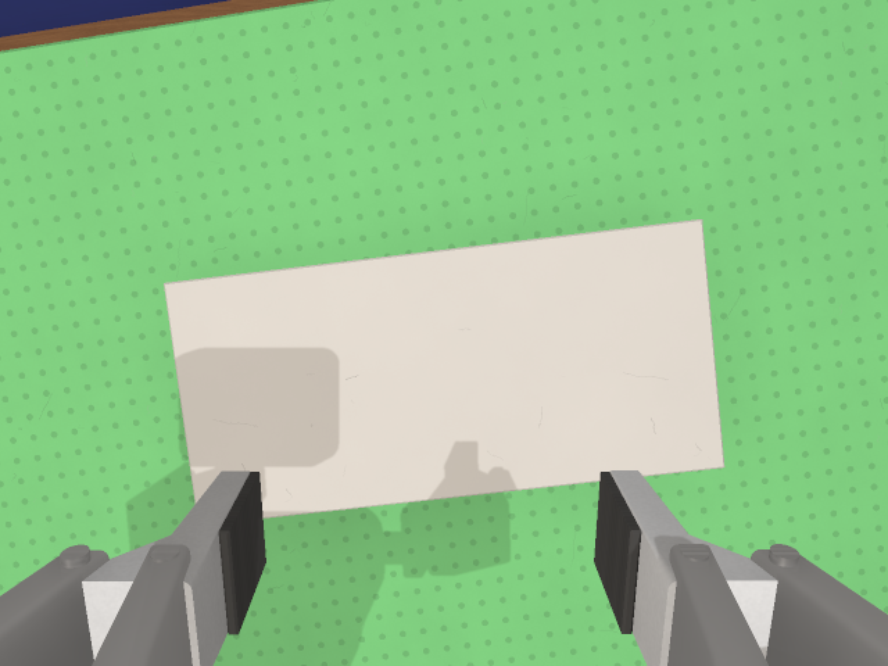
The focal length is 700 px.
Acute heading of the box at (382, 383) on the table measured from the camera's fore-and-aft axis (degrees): 85 deg
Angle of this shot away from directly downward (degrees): 4 deg
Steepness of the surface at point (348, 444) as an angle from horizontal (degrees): 0 deg
